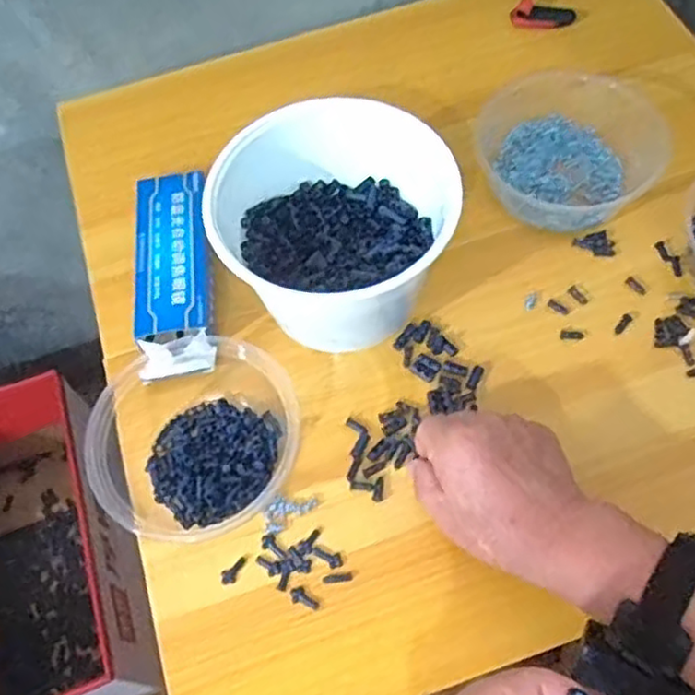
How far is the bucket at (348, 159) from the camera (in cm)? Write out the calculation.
Endpoints: (202, 216), (461, 216)
Real span: about 18.6 cm
Span in the image = 461 - 202 = 259 px
Focal length: about 710 px
Distance = focal length * real span / span in the image = 710 * 18.6 / 259 = 51.0 cm
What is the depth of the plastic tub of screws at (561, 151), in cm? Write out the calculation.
Endpoints: (475, 148), (672, 148)
Real span: about 15.8 cm
Span in the image = 672 - 475 = 197 px
Distance = focal length * real span / span in the image = 710 * 15.8 / 197 = 56.9 cm
